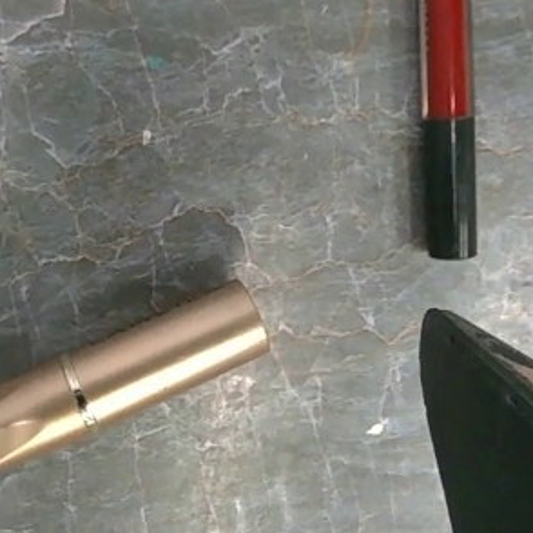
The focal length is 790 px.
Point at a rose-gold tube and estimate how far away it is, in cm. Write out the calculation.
Pixel: (129, 370)
Edge pixels: (92, 344), (124, 415)
Span in pixels = sqrt((124 - 92)^2 + (415 - 344)^2) = 78 px
True span ≈ 1.9 cm
Depth = focal length * true span / span in pixels = 790 * 1.9 / 78 = 19.2 cm
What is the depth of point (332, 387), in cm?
22.1
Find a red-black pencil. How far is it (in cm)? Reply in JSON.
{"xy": [446, 60], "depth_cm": 20.5}
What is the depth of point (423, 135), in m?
0.213
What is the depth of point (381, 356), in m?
0.224
